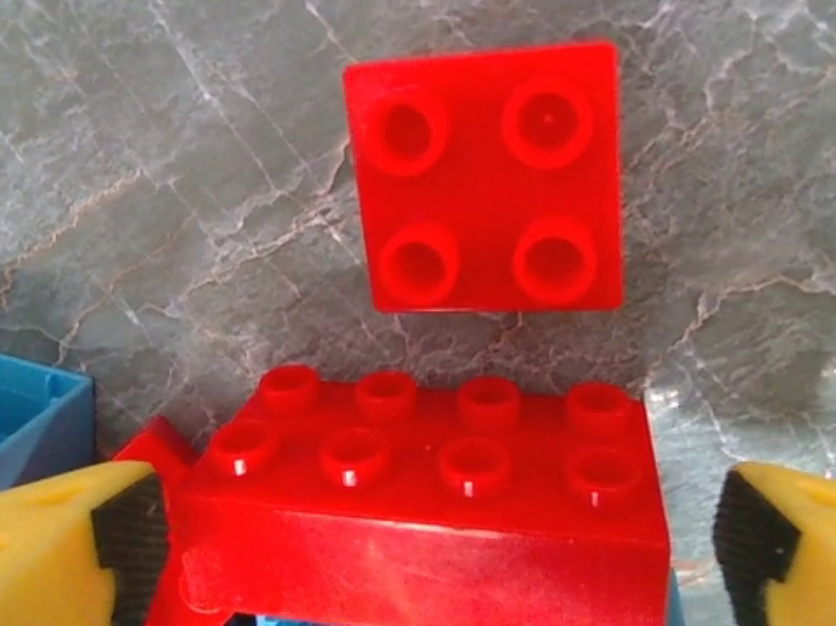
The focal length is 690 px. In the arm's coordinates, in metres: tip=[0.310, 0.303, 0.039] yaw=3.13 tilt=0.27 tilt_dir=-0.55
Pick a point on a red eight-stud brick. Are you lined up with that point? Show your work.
Red eight-stud brick: at (431, 495)
Going straight down, the gripper lands at: (440, 492)
Error right in the picture ≈ 0.000 m
Error up in the picture ≈ 0.004 m
Picture right, in the arm's axes = (cos(yaw), sin(yaw)) = (cos(3.13), sin(3.13)) = (-1.000, 0.012)
Picture up, in the arm's axes = (-sin(yaw), cos(yaw)) = (-0.012, -1.000)
Move = error right · picture right + error up · picture up = 0.000 · (-1.000, 0.012) + 0.004 · (-0.012, -1.000) = (0.000, -0.004) m
Target = tip + move = (0.310, 0.303) + (0.000, -0.004) = (0.310, 0.299) m
Length of the move = √(0.000² + (-0.004)²) = 0.004 m
Lined up (within 0.02 m)? 0.004 < 0.02, so yes
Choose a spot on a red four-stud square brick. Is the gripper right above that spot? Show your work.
Red four-stud square brick: at (490, 180)
Going straight down, the gripper lands at: (440, 492)
Error right in the picture ≈ 0.005 m
Error up in the picture ≈ 0.043 m
Picture right, in the arm's axes = (cos(yaw), sin(yaw)) = (cos(3.13), sin(3.13)) = (-1.000, 0.012)
Picture up, in the arm's axes = (-sin(yaw), cos(yaw)) = (-0.012, -1.000)
Move = error right · picture right + error up · picture up = 0.005 · (-1.000, 0.012) + 0.043 · (-0.012, -1.000) = (-0.006, -0.043) m
Target = tip + move = (0.310, 0.303) + (-0.006, -0.043) = (0.304, 0.260) m
Length of the move = √((-0.006)² + (-0.043)²) = 0.043 m
Lined up (within 0.02 m)? 0.043 ≥ 0.02, so no
